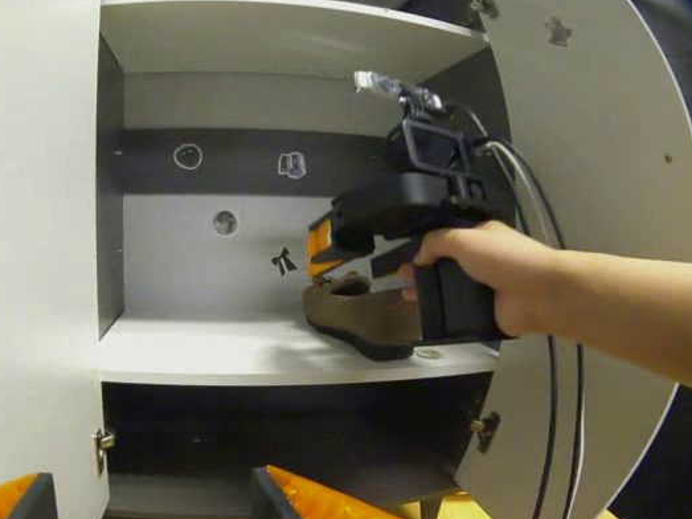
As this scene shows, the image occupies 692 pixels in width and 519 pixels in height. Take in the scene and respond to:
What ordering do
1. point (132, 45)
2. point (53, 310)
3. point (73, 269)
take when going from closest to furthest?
point (53, 310), point (73, 269), point (132, 45)

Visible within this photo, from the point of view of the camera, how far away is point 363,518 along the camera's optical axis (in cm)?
10.7

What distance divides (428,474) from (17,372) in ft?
1.759

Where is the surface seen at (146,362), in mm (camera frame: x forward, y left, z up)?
(392, 203, -124)

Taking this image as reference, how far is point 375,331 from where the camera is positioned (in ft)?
1.534

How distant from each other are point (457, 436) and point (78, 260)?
1.738 feet

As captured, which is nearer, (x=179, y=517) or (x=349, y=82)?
(x=179, y=517)

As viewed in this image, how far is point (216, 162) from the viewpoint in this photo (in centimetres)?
64.3

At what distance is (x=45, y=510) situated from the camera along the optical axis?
93mm

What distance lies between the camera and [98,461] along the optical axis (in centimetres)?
33.1

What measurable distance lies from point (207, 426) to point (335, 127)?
59.4 cm

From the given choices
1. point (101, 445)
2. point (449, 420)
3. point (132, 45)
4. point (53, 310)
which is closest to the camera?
point (53, 310)

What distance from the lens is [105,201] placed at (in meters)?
0.439

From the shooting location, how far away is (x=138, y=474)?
42.6 centimetres

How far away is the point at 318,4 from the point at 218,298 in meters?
0.517

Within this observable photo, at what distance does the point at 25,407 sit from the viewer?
179 millimetres

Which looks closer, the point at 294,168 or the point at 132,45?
the point at 132,45

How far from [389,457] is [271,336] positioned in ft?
0.899

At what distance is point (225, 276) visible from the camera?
664mm

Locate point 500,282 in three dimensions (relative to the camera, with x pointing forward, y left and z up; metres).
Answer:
(0.239, -0.094, -0.013)

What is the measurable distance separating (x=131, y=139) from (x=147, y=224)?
163mm

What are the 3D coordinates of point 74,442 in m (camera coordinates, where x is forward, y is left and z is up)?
(0.265, 0.208, -0.178)
